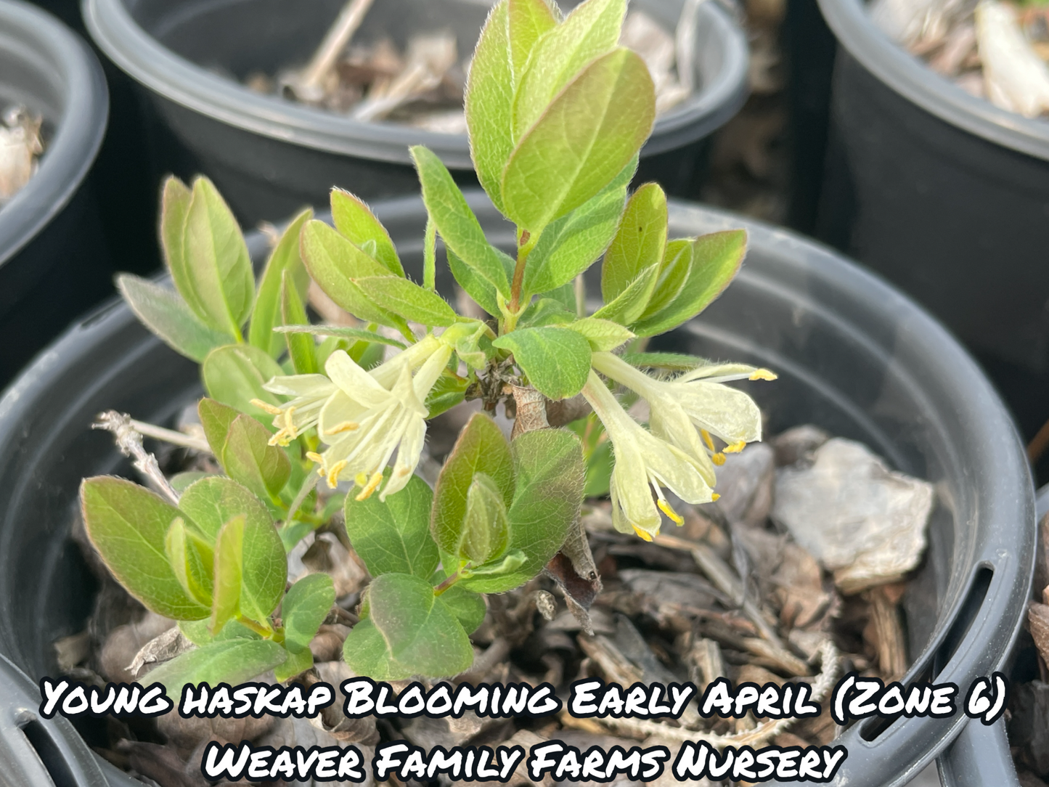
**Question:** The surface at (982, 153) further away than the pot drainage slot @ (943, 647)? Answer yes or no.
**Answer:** yes

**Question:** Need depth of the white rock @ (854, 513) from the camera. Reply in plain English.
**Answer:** From the look of it, the white rock @ (854, 513) is 29.4 centimeters from the camera.

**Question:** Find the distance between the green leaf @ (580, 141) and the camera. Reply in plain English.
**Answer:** From the viewpoint of this photo, the green leaf @ (580, 141) is 19.1 centimeters away.

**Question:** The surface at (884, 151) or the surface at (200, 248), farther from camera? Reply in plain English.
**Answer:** In terms of distance to the camera, between the surface at (884, 151) and the surface at (200, 248) the larger belongs to the surface at (884, 151).

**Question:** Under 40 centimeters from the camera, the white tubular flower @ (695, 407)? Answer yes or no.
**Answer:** yes

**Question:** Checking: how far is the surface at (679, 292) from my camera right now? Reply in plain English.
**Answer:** Looking through the camera, the surface at (679, 292) is about 22.4 centimeters away.

